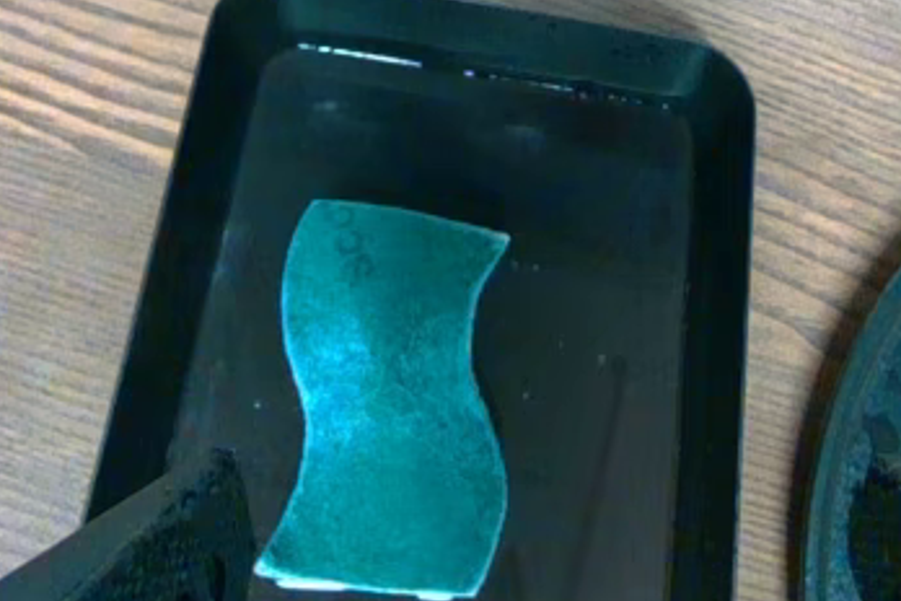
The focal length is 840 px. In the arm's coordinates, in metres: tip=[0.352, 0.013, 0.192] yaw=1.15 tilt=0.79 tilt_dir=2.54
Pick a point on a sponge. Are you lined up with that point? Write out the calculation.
Sponge: pixel (387, 532)
Spot straight below the gripper: (448, 485)
Offset right in the image ~ -0.018 m
Offset up in the image ~ -0.014 m
Image right, in the arm's axes = (cos(yaw), sin(yaw)) = (cos(1.15), sin(1.15)) = (0.408, 0.913)
Image up, in the arm's axes = (-sin(yaw), cos(yaw)) = (-0.913, 0.408)
Move = offset right * image right + offset up * image up = -0.018 * (0.408, 0.913) + (-0.014) * (-0.913, 0.408) = (0.005, -0.022) m
Target = tip + move = (0.352, 0.013) + (0.005, -0.022) = (0.357, -0.009) m
Distance to move = sqrt(0.005**2 + (-0.022)**2) = 0.023 m
Lined up (within 0.02 m)? 0.023 >= 0.02, so no
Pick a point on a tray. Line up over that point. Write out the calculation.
Tray: pixel (537, 125)
Spot straight below the gripper: (448, 485)
Offset right in the image ~ 0.029 m
Offset up in the image ~ 0.131 m
Image right, in the arm's axes = (cos(yaw), sin(yaw)) = (cos(1.15), sin(1.15)) = (0.408, 0.913)
Image up, in the arm's axes = (-sin(yaw), cos(yaw)) = (-0.913, 0.408)
Move = offset right * image right + offset up * image up = 0.029 * (0.408, 0.913) + 0.131 * (-0.913, 0.408) = (-0.108, 0.080) m
Target = tip + move = (0.352, 0.013) + (-0.108, 0.080) = (0.244, 0.093) m
Distance to move = sqrt((-0.108)**2 + 0.080**2) = 0.134 m
Lined up before moving (within 0.02 m)? 0.134 >= 0.02, so no
